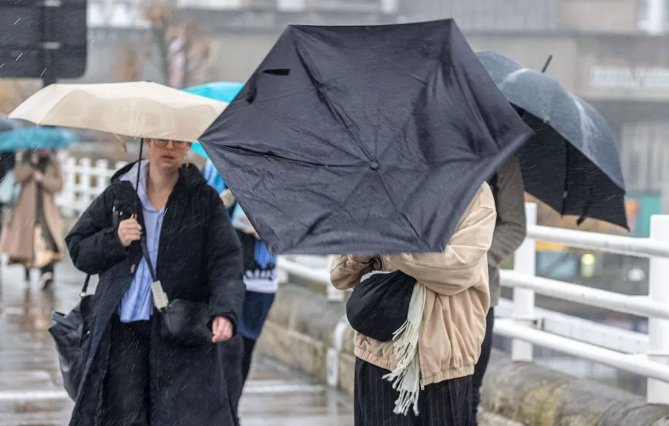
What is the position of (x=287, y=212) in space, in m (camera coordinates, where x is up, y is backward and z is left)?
(0.00, -7.85, 0.14)

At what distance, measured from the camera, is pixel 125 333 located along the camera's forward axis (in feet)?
33.7

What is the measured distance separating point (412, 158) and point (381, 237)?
1.53ft

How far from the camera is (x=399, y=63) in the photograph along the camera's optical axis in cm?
829

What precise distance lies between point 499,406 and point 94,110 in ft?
12.5

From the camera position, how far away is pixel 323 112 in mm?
8251

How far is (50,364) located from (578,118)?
9395mm

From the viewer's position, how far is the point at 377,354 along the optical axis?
8.71m

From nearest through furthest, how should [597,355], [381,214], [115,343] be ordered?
[381,214] < [115,343] < [597,355]

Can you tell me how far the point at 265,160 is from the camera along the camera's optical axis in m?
8.16

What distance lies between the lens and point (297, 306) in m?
19.9

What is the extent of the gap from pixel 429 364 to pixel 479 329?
35 centimetres

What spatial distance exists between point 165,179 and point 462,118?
8.92ft

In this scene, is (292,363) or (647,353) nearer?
(647,353)

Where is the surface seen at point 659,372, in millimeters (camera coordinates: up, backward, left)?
(-701, -11443, -1430)

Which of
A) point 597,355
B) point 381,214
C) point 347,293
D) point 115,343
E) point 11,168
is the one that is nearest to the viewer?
point 381,214

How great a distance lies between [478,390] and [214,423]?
117cm

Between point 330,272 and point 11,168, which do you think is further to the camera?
point 11,168

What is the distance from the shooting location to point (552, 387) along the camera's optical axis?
1281 centimetres

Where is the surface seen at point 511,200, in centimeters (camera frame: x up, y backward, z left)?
(5, -1089, -74)

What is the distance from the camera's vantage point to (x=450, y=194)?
7.93 m

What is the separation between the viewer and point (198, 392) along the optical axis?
1031 cm

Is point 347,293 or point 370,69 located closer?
point 370,69
